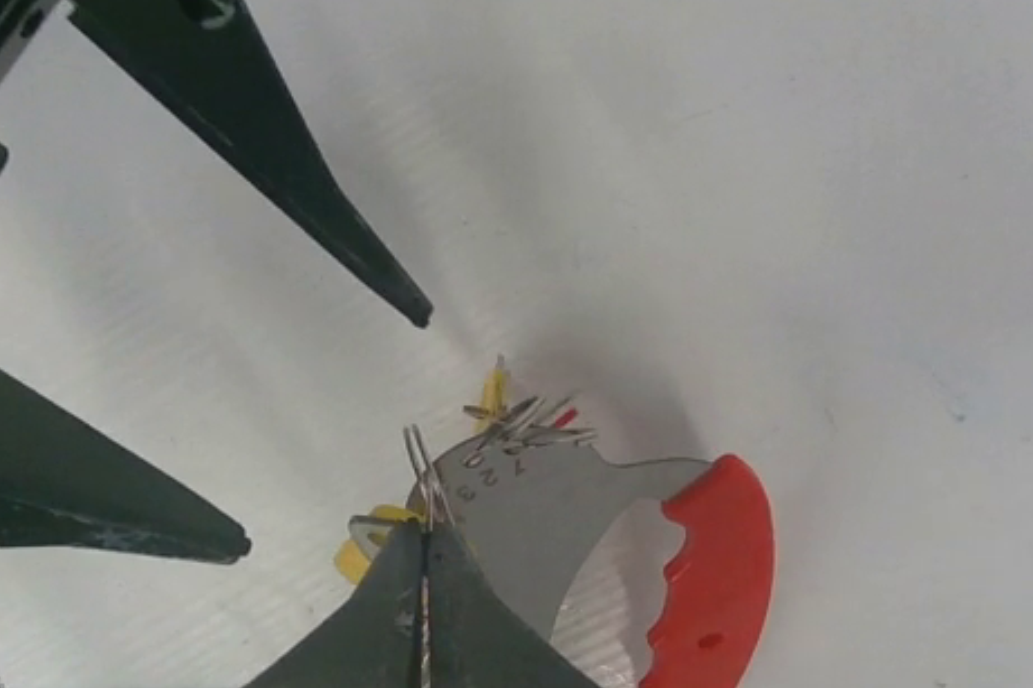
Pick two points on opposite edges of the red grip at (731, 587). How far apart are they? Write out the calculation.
True size ≈ 3.1 cm
Edge pixels: (666, 579), (768, 592)
Apparent size = √((768 − 666)² + (592 − 579)²) = 103 px
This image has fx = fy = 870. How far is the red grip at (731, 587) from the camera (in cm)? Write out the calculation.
Depth = focal length × true size ÷ apparent size = 870 × 3.1 ÷ 103 = 26.2 cm
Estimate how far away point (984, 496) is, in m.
0.251
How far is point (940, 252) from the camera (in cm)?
25.0
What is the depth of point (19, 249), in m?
0.273
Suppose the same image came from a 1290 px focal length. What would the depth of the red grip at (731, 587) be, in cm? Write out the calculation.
Depth = focal length × true size ÷ apparent size = 1290 × 3.1 ÷ 103 = 38.8 cm
